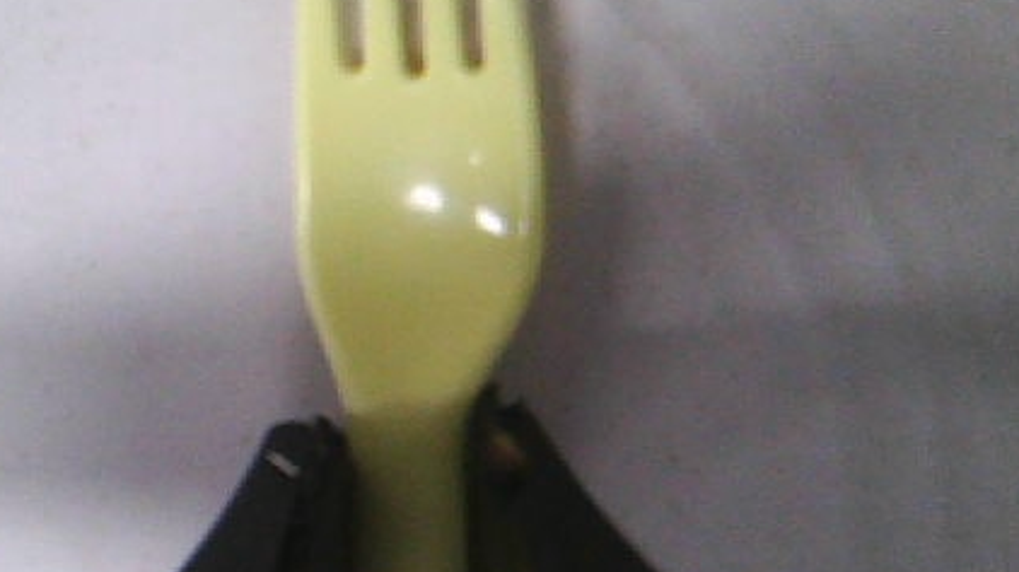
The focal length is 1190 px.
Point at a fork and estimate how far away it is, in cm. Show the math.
Pixel: (416, 117)
Edge pixels: (310, 306), (522, 306)
Size in the image = 522 − 310 = 212 px
Real size ≈ 2.1 cm
Depth = focal length × real size ÷ size in the image = 1190 × 2.1 ÷ 212 = 11.8 cm
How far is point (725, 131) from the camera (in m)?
0.122
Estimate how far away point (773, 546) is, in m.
0.129
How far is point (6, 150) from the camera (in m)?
0.129
